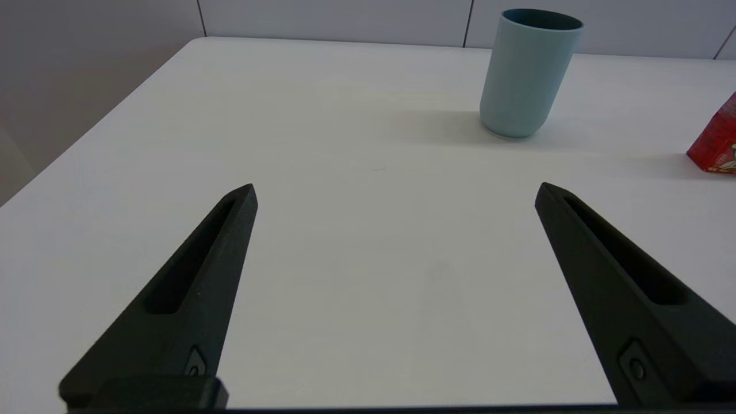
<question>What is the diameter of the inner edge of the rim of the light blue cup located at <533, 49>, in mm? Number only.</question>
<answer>68</answer>
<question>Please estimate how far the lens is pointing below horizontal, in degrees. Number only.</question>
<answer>41</answer>
